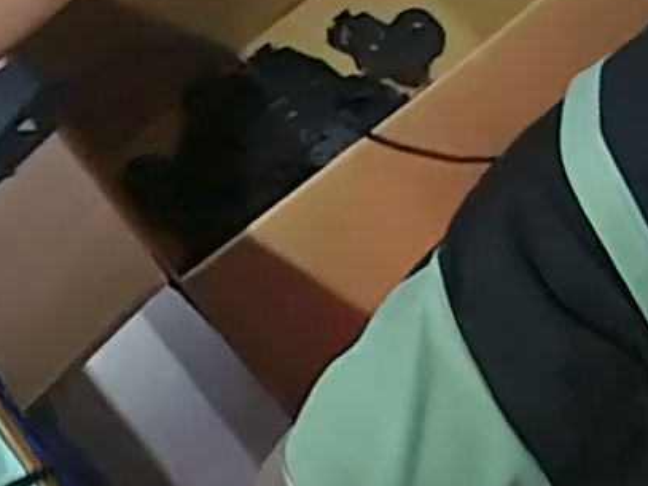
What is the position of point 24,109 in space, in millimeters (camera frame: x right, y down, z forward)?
(-108, -48, 334)

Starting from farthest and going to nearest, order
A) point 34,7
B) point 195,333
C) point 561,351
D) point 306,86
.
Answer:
point 306,86 → point 195,333 → point 561,351 → point 34,7

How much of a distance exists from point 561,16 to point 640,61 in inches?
11.22

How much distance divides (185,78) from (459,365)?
0.825 m

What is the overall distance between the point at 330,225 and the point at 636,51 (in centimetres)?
29.8

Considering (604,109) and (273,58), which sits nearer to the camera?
(604,109)

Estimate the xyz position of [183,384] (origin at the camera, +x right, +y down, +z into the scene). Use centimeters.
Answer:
(-15.9, 16.1, 106.2)

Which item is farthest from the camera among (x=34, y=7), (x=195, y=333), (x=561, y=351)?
(x=195, y=333)

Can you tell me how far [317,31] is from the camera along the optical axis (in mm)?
1264

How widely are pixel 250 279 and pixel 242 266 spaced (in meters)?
0.012

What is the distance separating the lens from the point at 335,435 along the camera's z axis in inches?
19.83

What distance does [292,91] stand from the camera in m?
1.206

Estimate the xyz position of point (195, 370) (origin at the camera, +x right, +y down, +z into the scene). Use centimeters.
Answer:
(-14.8, 14.6, 107.7)

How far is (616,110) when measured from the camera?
506 mm

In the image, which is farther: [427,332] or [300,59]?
[300,59]

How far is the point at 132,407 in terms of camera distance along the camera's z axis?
1.031 meters

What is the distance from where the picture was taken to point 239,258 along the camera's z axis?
759mm

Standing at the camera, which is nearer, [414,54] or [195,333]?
[195,333]

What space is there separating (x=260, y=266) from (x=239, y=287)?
0.024 meters

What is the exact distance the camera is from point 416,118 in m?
0.785

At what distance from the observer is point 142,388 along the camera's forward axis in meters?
1.046

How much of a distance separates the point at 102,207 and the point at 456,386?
45.4 centimetres

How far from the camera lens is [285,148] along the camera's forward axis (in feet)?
3.799
